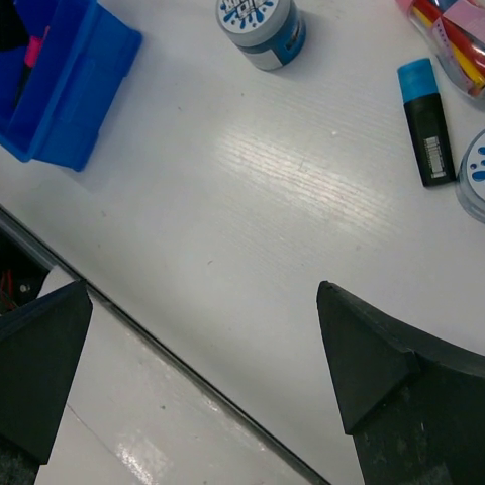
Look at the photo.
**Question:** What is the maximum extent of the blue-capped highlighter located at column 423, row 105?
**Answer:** 0.105 m

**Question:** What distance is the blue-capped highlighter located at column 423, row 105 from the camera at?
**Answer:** 0.320 m

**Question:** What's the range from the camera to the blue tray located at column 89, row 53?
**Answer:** 0.435 m

